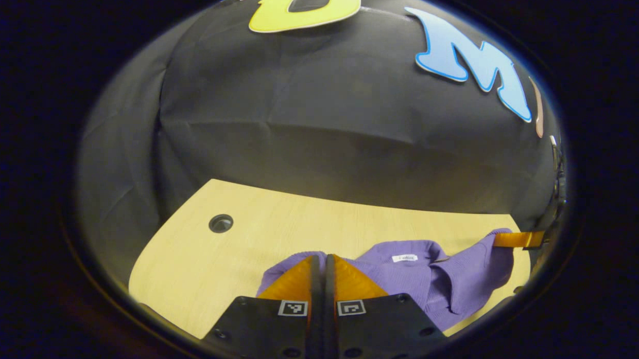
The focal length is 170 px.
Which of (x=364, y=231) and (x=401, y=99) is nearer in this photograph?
(x=401, y=99)

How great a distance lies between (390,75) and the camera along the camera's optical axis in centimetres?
24.0

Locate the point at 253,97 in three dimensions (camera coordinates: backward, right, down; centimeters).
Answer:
(-32.3, -15.6, -21.9)

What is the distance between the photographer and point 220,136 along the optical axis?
0.39 meters

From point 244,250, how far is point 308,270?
20.4 centimetres

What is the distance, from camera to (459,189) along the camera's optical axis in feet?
1.04

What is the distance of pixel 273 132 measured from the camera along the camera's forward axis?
354 millimetres

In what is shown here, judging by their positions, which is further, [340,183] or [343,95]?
[340,183]

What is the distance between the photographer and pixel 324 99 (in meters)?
0.29

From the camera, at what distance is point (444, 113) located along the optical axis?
0.792ft

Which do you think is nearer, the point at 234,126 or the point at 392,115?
the point at 392,115

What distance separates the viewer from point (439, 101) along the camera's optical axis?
23.2cm

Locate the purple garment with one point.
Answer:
[435, 277]

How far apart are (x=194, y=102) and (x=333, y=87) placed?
0.45 meters

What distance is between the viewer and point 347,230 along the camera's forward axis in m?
0.32

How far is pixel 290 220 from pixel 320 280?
0.25 meters

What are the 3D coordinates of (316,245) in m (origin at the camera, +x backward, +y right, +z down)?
(-0.279, -0.005, 0.137)

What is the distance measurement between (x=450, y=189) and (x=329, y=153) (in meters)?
0.33

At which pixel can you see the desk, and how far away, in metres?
(209, 260), 0.210 metres
